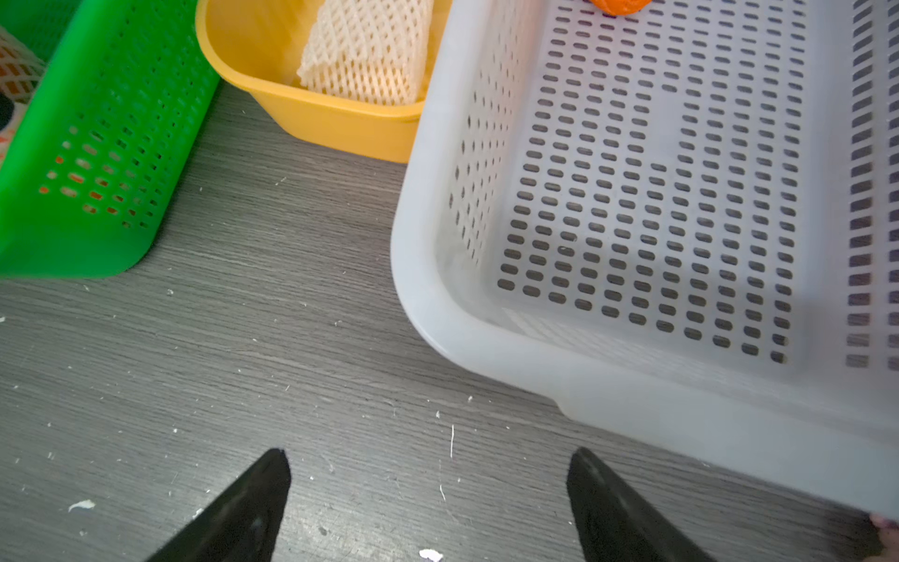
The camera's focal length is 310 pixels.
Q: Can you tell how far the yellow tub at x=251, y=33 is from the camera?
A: About 7.9 in
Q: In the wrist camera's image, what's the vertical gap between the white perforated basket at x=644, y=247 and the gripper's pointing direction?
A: 0.7 in up
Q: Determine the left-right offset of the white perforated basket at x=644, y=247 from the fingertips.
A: 5.2 in to the right
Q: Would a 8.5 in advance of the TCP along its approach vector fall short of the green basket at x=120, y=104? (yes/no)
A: No
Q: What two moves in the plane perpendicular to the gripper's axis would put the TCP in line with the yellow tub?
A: 4.7 in to the left; 5.2 in up
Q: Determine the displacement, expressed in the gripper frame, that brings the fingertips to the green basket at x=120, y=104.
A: 6.4 in to the left; 3.7 in up; 4.7 in forward
